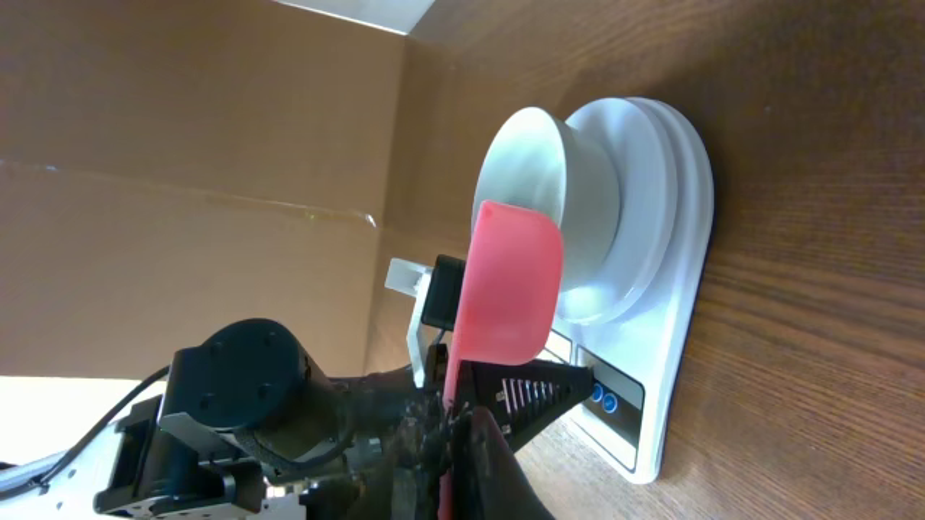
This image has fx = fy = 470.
To line up with the scale at (617, 334), the gripper must shift right.
Looking through the camera, the scale at (617, 334) is about 27.9 centimetres away.
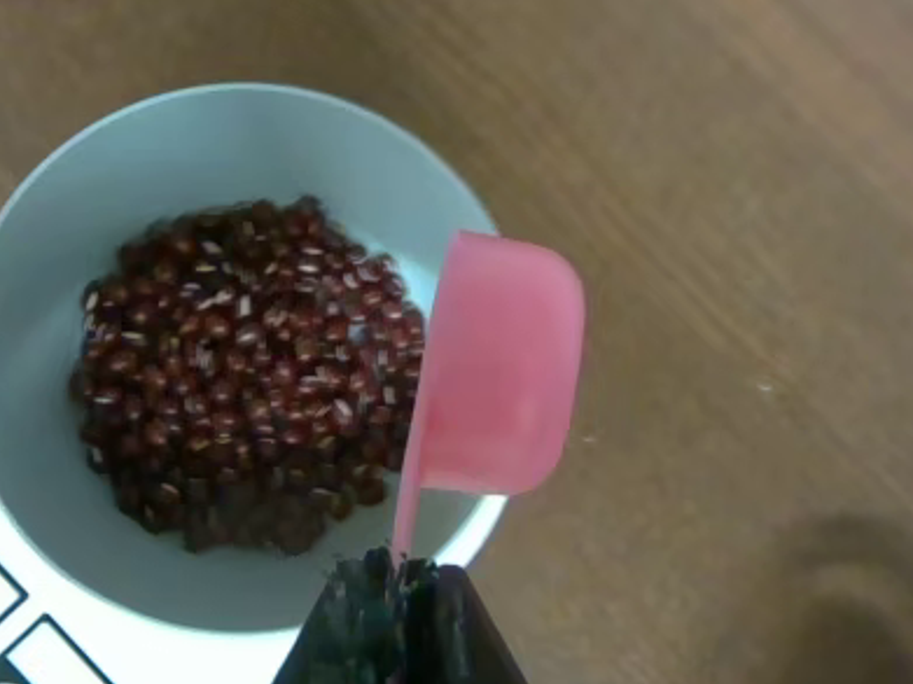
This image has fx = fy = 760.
To line up with the bowl at (220, 143), the gripper must shift left.
Looking through the camera, the bowl at (220, 143) is about 18.5 centimetres away.
